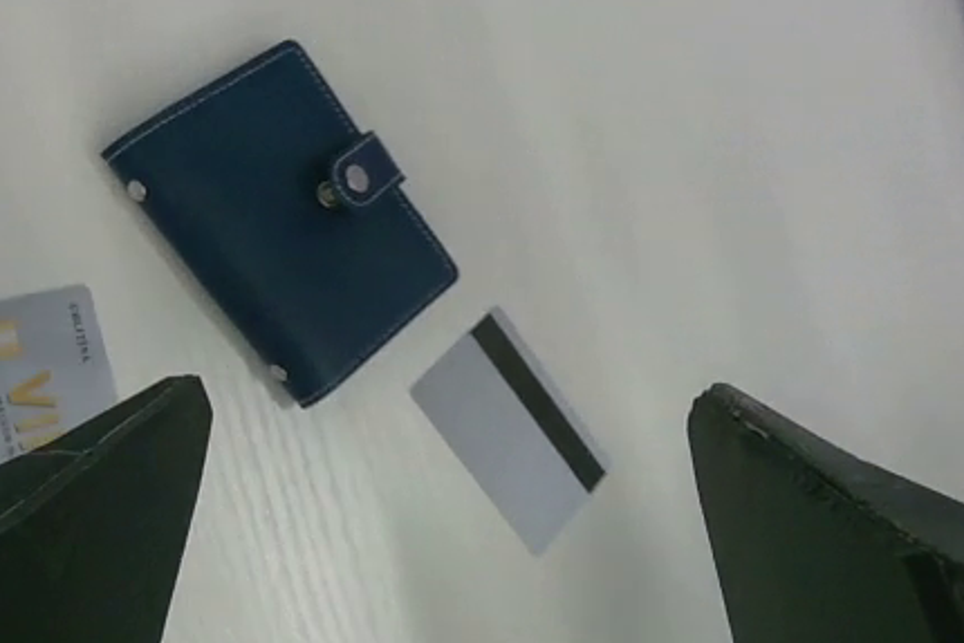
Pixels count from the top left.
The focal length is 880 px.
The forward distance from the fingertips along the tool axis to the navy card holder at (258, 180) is 5 inches.
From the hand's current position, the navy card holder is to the left.
